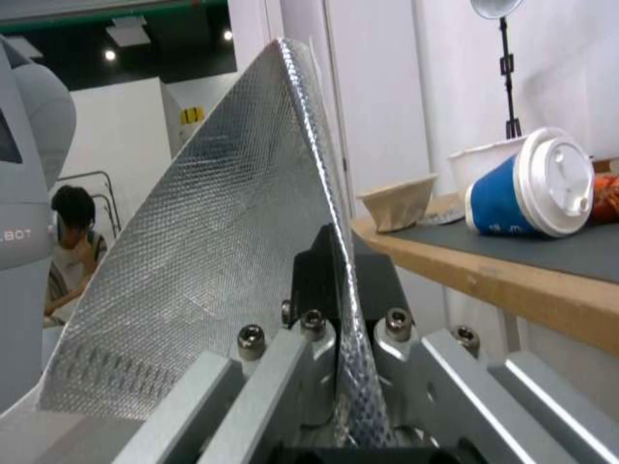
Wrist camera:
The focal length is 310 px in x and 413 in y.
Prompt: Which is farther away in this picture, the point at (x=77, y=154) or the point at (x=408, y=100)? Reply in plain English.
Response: The point at (x=77, y=154) is further away.

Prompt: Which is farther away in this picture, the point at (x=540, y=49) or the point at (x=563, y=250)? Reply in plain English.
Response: The point at (x=540, y=49) is further away.

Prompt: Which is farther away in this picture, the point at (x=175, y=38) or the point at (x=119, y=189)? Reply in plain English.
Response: The point at (x=175, y=38) is further away.

